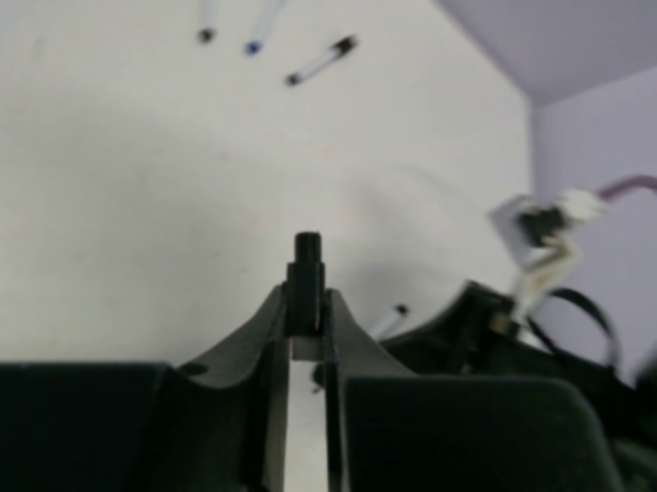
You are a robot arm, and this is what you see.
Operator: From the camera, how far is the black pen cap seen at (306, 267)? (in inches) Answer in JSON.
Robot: {"answer_in": 5.0}
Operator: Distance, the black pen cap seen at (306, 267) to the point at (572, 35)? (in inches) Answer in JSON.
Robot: {"answer_in": 28.3}
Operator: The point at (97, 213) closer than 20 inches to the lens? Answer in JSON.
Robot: {"answer": true}
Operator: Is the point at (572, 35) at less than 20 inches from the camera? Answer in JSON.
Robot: {"answer": false}
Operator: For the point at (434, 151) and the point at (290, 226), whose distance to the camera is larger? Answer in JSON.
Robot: {"answer": "point at (434, 151)"}
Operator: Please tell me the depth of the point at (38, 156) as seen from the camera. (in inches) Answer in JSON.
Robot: {"answer_in": 8.9}
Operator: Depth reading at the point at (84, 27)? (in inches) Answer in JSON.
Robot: {"answer_in": 9.9}
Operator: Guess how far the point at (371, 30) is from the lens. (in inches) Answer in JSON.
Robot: {"answer_in": 18.1}
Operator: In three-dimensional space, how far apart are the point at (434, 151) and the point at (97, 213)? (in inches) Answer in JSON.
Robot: {"answer_in": 16.1}
